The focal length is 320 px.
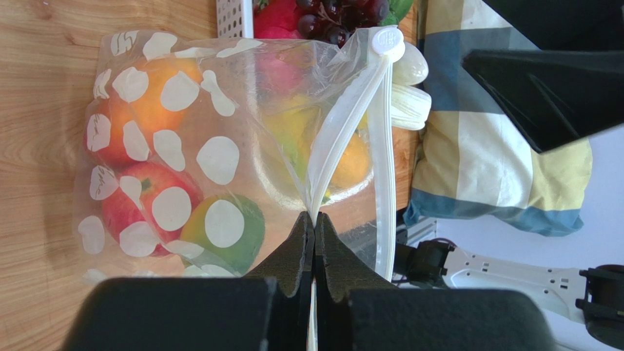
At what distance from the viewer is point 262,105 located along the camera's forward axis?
17.1 cm

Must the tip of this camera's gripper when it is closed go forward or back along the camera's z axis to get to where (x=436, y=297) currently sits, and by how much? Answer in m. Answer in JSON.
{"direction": "back", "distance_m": 0.117}

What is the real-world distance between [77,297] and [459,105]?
68.0cm

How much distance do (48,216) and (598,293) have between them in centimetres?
62.4

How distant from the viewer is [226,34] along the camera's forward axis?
31.4 cm

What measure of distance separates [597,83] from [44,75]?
37.1 cm

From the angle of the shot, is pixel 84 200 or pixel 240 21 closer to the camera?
pixel 84 200

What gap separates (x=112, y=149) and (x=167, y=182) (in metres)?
0.059

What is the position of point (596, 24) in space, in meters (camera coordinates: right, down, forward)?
(0.202, -0.112, 0.226)

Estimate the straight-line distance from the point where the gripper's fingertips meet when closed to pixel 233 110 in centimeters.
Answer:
7.8

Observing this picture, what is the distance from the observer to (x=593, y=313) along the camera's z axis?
1.320 ft

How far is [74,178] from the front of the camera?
0.262m

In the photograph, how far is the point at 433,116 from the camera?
0.695 meters

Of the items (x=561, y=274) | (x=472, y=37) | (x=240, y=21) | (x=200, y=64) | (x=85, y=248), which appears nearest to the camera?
(x=200, y=64)

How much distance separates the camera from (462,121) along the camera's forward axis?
653 mm

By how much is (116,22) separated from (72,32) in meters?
0.036

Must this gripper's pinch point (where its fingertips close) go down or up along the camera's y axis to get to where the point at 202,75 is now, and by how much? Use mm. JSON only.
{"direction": "up", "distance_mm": 81}

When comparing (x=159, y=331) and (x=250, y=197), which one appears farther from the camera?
(x=250, y=197)

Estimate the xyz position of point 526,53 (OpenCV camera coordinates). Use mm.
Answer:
(122, -73, 182)

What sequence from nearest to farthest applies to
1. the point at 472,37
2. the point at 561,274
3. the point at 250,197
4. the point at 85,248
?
the point at 250,197
the point at 85,248
the point at 561,274
the point at 472,37

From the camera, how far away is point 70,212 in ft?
0.862

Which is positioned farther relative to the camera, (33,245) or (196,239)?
(33,245)

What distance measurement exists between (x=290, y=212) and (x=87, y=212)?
18.2cm

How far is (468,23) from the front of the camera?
62.0 cm

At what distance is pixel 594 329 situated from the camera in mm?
401

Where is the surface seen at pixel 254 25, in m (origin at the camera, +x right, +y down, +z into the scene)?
(-0.058, -0.144, 0.295)

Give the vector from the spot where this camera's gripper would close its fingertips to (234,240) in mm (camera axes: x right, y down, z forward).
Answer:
(-43, 14, 20)
